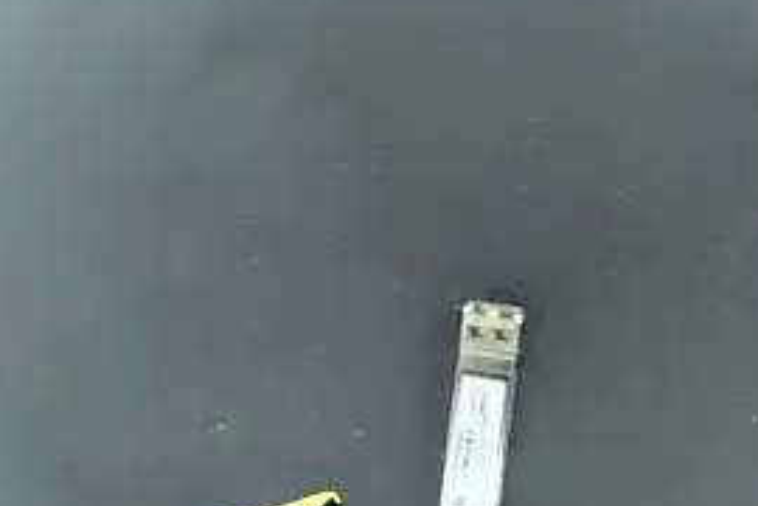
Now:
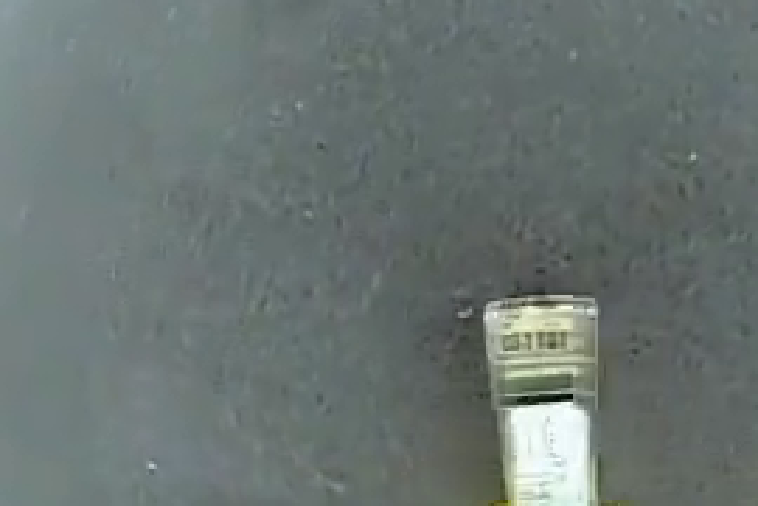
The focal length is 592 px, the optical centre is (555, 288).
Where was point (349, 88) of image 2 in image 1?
[378, 130]
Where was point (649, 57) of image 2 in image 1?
[601, 106]
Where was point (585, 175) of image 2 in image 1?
[550, 196]
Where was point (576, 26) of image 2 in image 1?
[546, 83]
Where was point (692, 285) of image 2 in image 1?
[628, 277]
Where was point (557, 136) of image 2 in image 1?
[530, 167]
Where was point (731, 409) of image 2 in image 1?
[659, 372]
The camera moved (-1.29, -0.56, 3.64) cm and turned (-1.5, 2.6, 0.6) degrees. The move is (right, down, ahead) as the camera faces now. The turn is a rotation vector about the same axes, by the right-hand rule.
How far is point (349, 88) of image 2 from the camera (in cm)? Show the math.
Same point in image 1: (378, 130)
Lens distortion: too large to triangulate
Estimated depth: about 10.1 cm
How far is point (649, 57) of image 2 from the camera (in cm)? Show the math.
Same point in image 1: (601, 106)
Lens distortion: too large to triangulate
Estimated depth: about 10.1 cm
